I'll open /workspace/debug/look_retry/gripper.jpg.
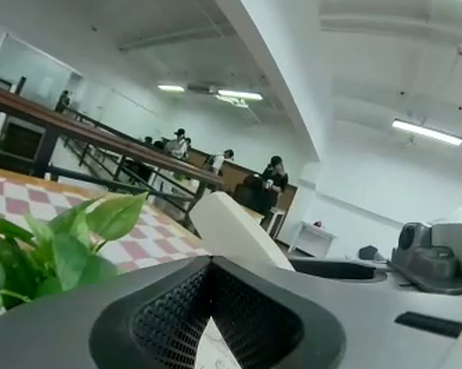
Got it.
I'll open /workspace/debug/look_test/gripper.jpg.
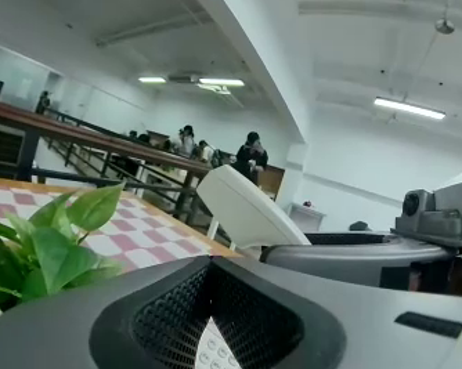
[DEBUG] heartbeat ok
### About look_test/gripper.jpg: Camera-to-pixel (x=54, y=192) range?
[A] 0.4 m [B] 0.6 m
B

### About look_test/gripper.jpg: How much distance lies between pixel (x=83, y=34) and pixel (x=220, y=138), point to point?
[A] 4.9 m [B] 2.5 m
A

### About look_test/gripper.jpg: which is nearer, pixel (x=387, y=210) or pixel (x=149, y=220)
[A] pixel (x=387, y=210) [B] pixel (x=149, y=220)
B

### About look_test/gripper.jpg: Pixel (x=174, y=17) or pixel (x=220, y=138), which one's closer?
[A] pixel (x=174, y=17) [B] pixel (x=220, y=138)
A

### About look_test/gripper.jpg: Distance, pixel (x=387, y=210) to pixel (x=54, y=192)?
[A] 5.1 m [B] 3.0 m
A

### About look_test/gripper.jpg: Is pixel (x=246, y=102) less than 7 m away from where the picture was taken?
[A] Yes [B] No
A

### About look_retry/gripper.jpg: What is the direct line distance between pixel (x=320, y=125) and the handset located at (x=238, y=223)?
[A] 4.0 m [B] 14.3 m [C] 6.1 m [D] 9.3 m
A

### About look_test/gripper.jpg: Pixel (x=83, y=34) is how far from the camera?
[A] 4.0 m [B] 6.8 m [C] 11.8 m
A

